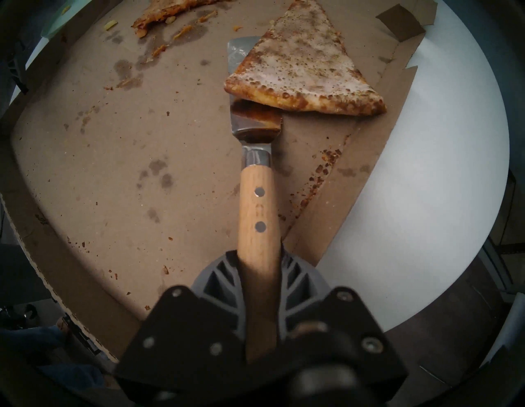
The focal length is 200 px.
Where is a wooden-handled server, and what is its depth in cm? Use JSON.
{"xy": [256, 123], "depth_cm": 14.9}
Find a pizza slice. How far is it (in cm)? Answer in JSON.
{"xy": [299, 68], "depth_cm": 17.0}
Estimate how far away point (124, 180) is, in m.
0.17
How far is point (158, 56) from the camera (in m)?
0.20
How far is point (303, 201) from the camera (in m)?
0.16
